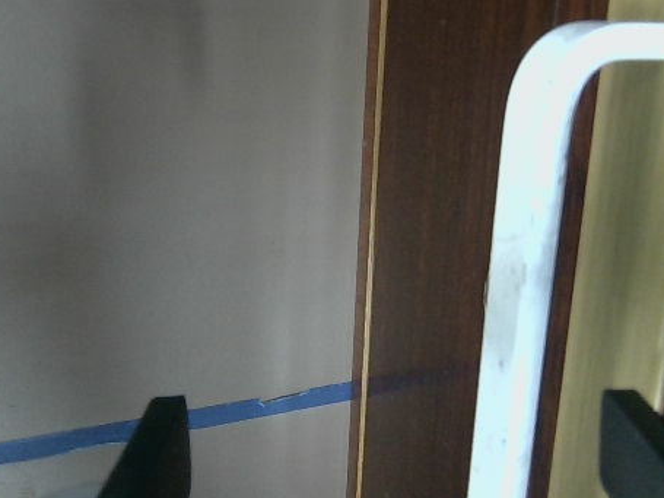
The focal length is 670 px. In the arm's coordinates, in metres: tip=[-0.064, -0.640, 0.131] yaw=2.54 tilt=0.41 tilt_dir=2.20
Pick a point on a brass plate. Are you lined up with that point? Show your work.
Brass plate: at (639, 251)
Spot straight below the gripper: (239, 227)
Gap right in the picture: about 0.055 m
Gap up in the picture: about 0.037 m, ignoring height (the point only appears below the landing spot because of the viewpoint)
Picture right, in the arm's axes = (cos(yaw), sin(yaw)) = (cos(2.54), sin(2.54)) = (-0.824, 0.566)
Picture up, in the arm's axes = (-sin(yaw), cos(yaw)) = (-0.566, -0.824)
Move = gap right * picture right + gap up * picture up = 0.055 * (-0.824, 0.566) + 0.037 * (-0.566, -0.824) = (-0.066, 0.001) m
Target = tip + move = (-0.064, -0.640) + (-0.066, 0.001) = (-0.130, -0.639) m
Length of the move = sqrt((-0.066)^2 + 0.001^2) = 0.066 m
Lined up (within 0.02 m)? 0.066 >= 0.02, so no
